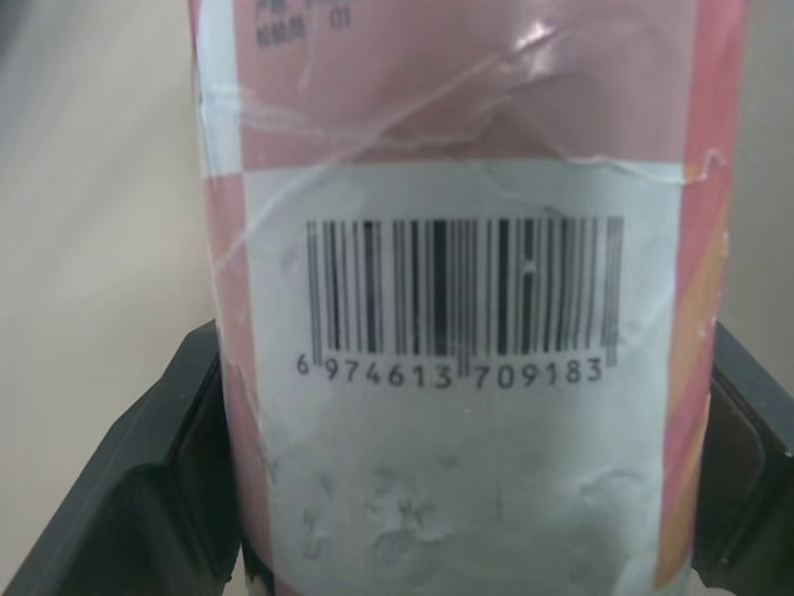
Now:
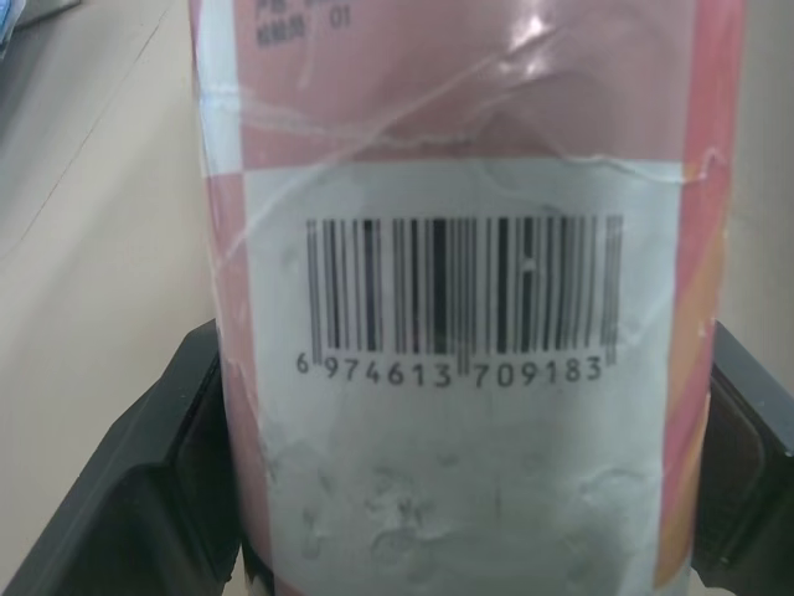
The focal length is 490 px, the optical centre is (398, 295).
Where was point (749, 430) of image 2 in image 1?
on the gripper
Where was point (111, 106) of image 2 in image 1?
[101, 66]
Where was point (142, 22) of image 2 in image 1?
out of view
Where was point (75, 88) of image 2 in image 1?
[63, 46]
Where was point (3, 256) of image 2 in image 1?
out of view
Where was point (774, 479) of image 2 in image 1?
on the gripper
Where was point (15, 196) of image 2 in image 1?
out of view
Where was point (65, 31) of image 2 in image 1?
out of view
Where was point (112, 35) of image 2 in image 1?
out of view
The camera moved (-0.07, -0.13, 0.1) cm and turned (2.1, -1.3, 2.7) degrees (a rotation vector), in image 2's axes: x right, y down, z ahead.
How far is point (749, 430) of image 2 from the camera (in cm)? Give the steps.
In image 1: it moves with the camera, so can't triangulate
Estimated depth ~ 5.7 cm
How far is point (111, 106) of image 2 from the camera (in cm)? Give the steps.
In image 1: (101, 66)
Lens distortion: small
With the camera's turn undone = (101, 66) rotated by (-2.1, 1.3, -2.7) degrees = (111, 104)
Disparity in y = 104 - 106 = -2 px, too small to triangulate
Estimated depth ~ 22.1 cm
